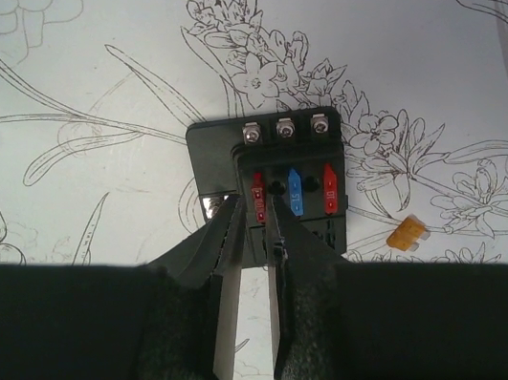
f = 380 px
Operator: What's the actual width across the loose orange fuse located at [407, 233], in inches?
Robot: 0.8 inches
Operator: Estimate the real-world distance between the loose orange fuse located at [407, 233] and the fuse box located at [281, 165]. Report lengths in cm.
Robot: 8.8 centimetres
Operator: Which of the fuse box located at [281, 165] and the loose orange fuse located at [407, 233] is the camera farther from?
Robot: the loose orange fuse
